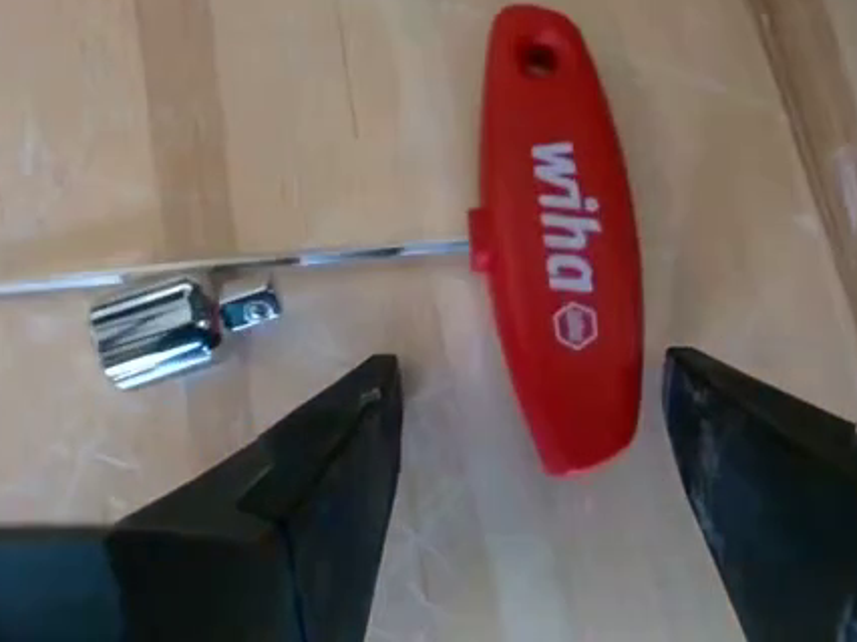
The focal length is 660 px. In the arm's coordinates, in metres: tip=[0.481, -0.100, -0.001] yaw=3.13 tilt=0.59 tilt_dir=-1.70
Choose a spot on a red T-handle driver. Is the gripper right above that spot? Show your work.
Red T-handle driver: at (564, 238)
Spot straight below the gripper: (528, 387)
Error right in the picture ≈ 0.003 m
Error up in the picture ≈ 0.021 m
Picture right, in the arm's axes = (cos(yaw), sin(yaw)) = (cos(3.13), sin(3.13)) = (-1.000, 0.012)
Picture up, in the arm's axes = (-sin(yaw), cos(yaw)) = (-0.012, -1.000)
Move = error right * picture right + error up * picture up = 0.003 * (-1.000, 0.012) + 0.021 * (-0.012, -1.000) = (-0.003, -0.021) m
New position = tip + move = (0.481, -0.100) + (-0.003, -0.021) = (0.478, -0.121) m
Length of the move = sqrt((-0.003)^2 + (-0.021)^2) = 0.021 m
Lined up (within 0.02 m)? 0.021 >= 0.02, so no
